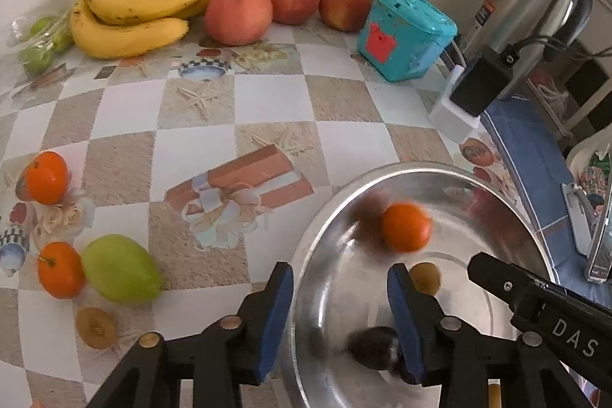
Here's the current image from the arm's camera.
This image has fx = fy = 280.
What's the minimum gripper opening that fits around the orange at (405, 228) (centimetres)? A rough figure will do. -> 3
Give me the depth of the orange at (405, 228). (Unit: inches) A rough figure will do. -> 7
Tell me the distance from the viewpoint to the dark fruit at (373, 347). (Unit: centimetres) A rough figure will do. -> 15
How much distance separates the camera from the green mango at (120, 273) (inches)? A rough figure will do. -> 4
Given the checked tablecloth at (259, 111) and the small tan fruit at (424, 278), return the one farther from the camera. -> checked tablecloth
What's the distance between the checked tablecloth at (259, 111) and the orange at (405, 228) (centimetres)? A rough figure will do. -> 15
